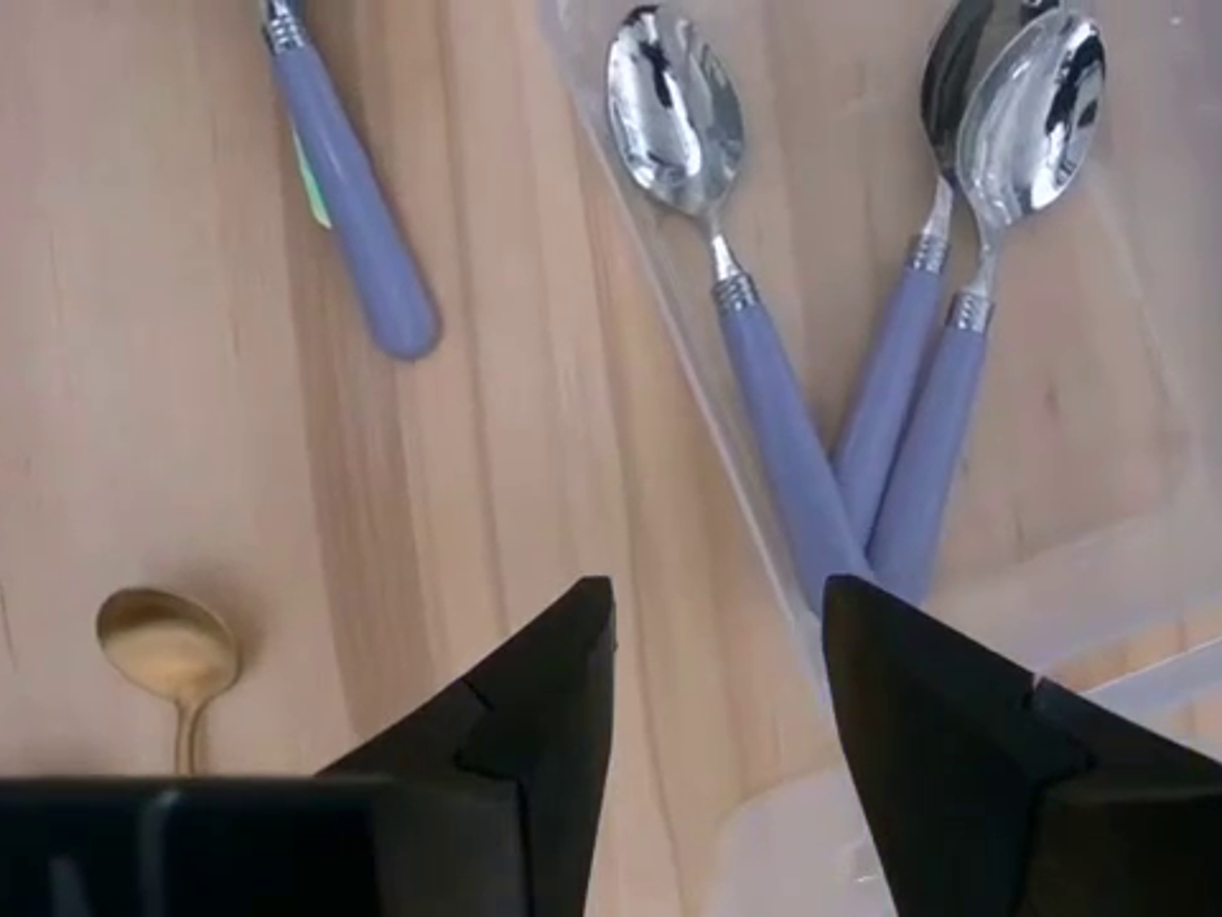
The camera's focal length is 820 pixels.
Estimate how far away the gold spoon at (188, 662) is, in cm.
23.4
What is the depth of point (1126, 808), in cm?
5.1
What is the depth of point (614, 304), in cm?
23.3
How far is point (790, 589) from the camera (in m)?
0.234
